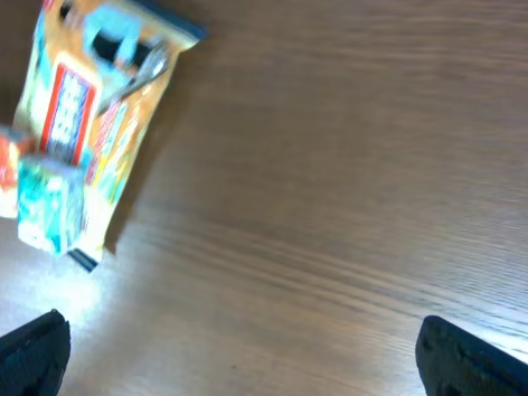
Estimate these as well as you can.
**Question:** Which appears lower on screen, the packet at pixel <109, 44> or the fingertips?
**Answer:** The fingertips.

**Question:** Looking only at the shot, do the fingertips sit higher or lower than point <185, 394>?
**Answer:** Higher.

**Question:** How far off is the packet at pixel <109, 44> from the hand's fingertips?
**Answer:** 23.9 centimetres.

